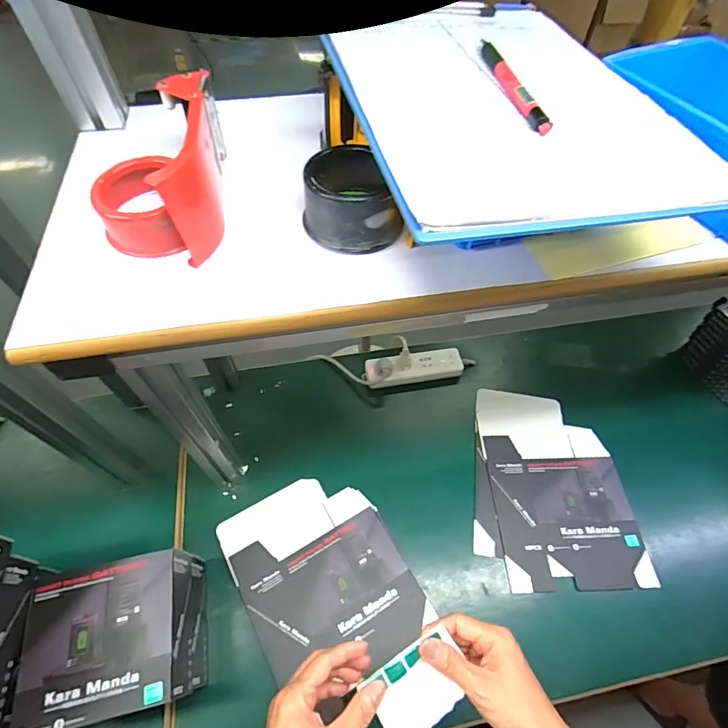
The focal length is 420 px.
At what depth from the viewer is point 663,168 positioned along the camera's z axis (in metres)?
0.292

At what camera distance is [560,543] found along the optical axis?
2.154 feet

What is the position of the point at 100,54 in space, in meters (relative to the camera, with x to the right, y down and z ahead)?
(-0.233, -0.273, 0.372)

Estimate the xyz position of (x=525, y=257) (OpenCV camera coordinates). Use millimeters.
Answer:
(121, -80, 314)

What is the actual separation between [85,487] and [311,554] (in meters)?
0.404

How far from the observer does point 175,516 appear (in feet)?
2.202

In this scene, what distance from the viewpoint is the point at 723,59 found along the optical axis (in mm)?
372

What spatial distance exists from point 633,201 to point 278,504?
1.972 ft

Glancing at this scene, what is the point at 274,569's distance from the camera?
0.623 m

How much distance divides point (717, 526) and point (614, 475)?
174mm

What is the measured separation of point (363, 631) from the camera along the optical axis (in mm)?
577

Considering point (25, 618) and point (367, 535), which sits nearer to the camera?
point (25, 618)

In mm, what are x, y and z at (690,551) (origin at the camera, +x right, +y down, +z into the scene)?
(505, 290, 652)

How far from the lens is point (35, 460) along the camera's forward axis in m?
0.748

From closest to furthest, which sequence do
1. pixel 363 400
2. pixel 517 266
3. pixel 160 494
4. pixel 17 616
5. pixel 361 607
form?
pixel 517 266 → pixel 17 616 → pixel 361 607 → pixel 160 494 → pixel 363 400

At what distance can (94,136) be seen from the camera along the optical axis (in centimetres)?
38.8

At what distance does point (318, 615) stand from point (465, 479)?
1.015 ft

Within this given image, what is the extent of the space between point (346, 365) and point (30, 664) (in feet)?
1.934

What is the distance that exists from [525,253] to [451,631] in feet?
1.090

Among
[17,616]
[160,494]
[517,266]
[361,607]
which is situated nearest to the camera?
[517,266]

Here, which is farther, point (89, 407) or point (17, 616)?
point (89, 407)

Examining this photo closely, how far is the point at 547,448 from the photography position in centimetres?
74.7
